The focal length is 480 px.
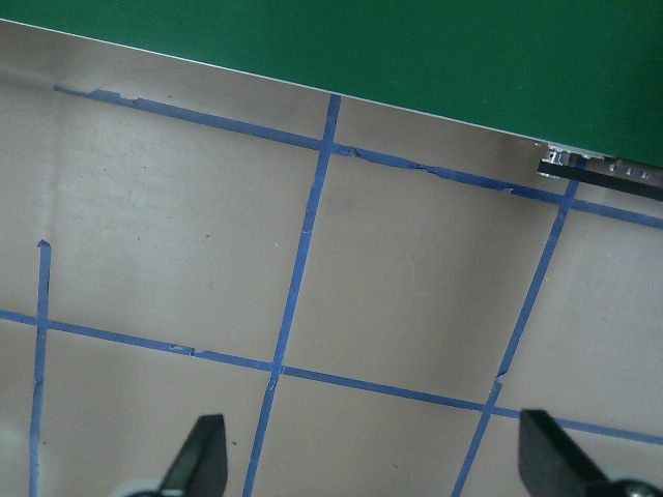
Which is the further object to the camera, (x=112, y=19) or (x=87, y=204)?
(x=87, y=204)

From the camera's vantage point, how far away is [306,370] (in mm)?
507

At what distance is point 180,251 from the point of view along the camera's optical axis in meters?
0.469

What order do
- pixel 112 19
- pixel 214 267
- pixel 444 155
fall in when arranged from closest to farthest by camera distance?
pixel 112 19
pixel 444 155
pixel 214 267

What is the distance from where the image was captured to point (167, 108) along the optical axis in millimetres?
430

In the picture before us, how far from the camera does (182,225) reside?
461 millimetres

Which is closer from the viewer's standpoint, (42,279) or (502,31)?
(502,31)

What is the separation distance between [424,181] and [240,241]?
0.185 m

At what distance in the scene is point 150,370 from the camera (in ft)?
1.659

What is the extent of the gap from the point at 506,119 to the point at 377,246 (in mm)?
169

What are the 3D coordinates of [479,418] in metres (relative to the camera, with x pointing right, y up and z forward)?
(0.156, -0.191, 0.527)

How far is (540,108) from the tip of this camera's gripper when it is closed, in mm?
299

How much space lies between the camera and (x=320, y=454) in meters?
0.538

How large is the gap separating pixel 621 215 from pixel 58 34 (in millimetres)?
541

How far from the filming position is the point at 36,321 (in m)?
0.489

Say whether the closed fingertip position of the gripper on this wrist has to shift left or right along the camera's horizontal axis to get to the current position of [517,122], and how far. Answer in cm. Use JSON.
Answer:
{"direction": "right", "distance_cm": 12.7}

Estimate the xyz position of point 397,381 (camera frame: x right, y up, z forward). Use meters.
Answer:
(0.064, -0.146, 0.512)

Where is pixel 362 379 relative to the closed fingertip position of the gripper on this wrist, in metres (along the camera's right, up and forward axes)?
(0.016, -0.083, 0.352)

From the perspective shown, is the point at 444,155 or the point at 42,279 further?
the point at 42,279

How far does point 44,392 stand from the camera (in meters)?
0.513

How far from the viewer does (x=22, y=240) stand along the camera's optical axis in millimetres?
464

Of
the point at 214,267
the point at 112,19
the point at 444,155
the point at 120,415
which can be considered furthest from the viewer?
the point at 120,415

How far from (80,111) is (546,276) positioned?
0.470 metres

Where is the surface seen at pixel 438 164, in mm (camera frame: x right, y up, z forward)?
(95, 76, 447)

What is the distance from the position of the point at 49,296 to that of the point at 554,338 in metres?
0.520

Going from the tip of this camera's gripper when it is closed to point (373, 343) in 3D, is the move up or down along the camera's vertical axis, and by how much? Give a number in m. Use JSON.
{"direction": "down", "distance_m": 0.042}

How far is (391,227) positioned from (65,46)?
0.332 meters
